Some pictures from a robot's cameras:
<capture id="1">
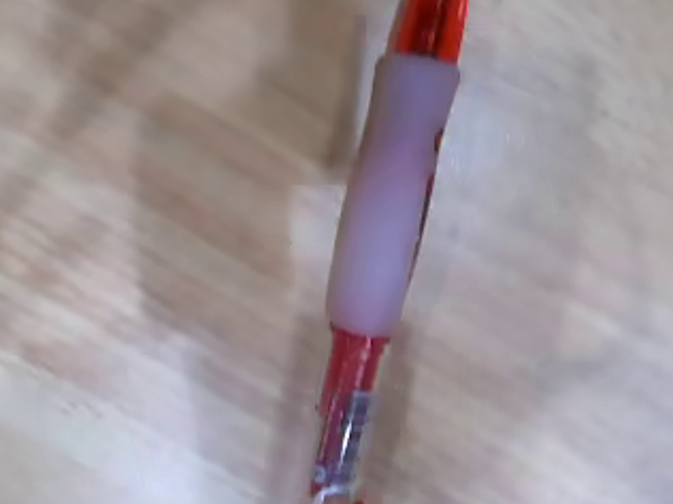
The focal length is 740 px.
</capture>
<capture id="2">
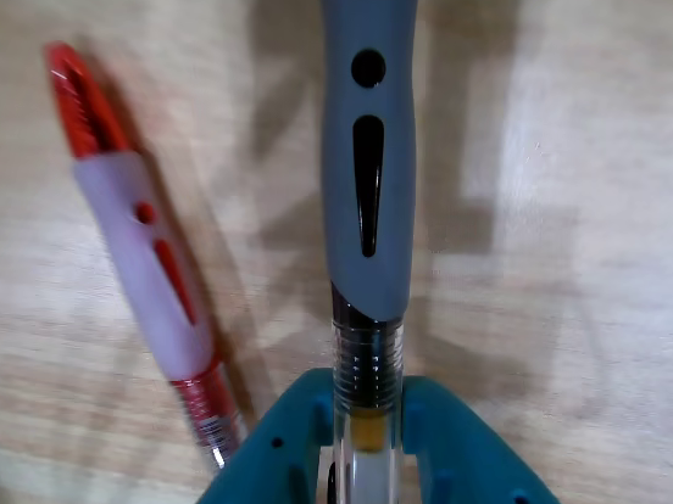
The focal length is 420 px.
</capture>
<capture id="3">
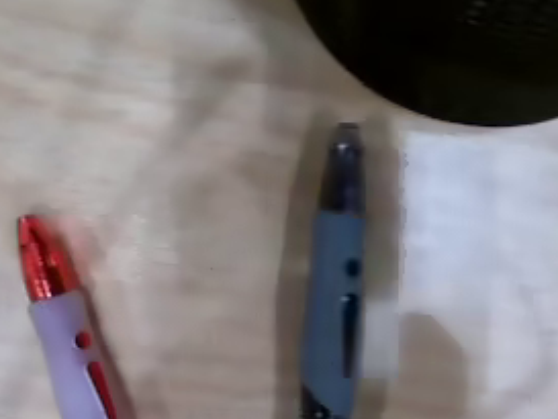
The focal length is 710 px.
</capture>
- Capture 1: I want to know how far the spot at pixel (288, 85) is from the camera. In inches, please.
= 6
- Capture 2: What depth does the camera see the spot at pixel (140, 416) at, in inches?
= 6
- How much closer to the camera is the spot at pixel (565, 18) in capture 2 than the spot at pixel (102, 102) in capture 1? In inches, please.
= 1
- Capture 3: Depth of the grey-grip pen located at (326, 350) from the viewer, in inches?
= 5
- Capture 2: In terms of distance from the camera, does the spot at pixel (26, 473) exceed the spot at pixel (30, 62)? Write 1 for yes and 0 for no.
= 1
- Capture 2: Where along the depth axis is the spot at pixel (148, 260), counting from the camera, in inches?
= 5
